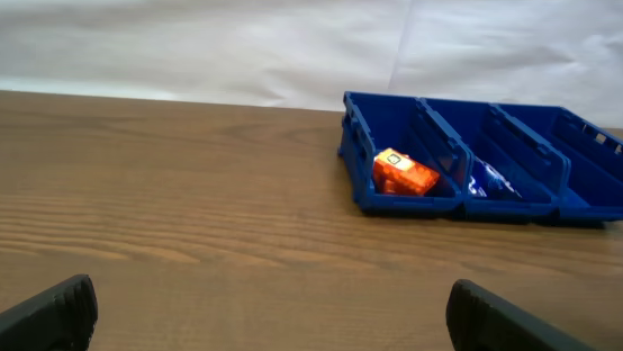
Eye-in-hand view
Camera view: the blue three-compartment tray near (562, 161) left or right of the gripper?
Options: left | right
right
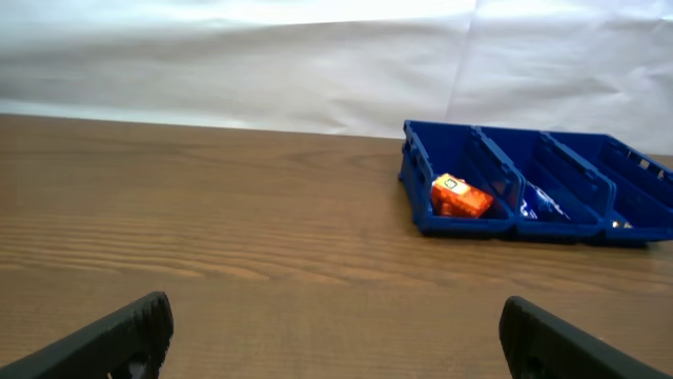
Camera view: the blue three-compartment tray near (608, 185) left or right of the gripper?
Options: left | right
right
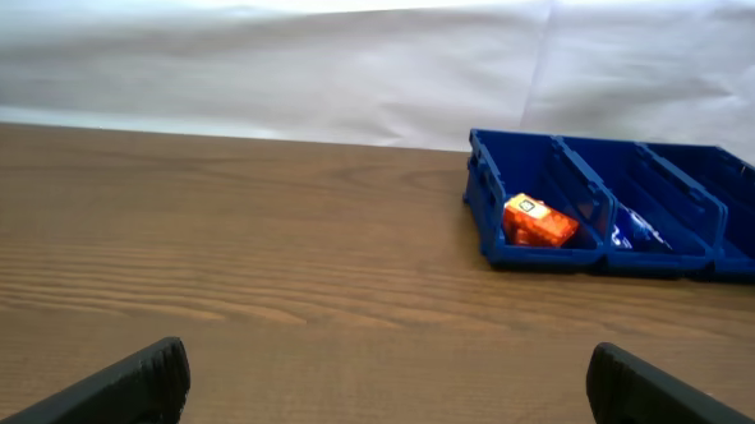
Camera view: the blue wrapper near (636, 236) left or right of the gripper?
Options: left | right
right
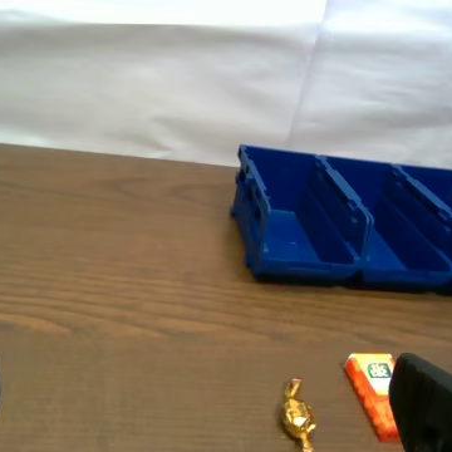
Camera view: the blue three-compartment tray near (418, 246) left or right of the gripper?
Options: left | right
right
